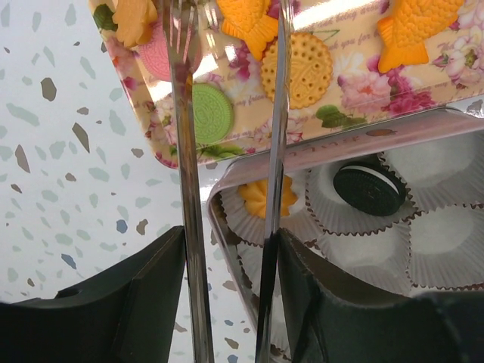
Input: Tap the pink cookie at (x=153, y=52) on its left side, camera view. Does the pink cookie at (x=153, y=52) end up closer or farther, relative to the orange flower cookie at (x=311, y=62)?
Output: Closer.
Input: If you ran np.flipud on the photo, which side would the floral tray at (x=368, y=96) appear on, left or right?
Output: Right.
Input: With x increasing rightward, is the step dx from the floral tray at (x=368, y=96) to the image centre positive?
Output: No.
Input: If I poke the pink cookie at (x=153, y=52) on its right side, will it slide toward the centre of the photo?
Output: No.
